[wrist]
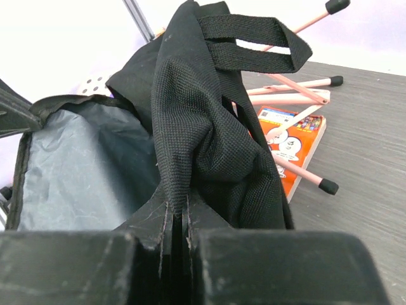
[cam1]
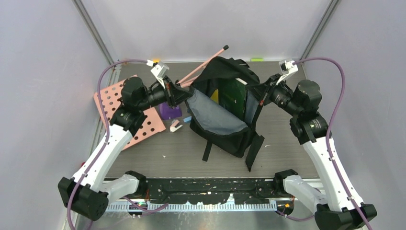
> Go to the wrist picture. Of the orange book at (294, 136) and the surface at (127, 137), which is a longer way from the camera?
orange book at (294, 136)
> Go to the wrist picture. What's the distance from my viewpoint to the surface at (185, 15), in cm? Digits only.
16
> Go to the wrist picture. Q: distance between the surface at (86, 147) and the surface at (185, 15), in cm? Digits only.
17
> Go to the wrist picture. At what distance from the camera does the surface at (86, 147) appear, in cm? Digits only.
26
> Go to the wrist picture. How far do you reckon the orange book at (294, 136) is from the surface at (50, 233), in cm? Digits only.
53
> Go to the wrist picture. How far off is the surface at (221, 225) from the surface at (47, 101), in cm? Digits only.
27
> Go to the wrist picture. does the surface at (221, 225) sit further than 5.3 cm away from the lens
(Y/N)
Y
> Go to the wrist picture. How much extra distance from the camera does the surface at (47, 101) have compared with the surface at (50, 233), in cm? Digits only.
24
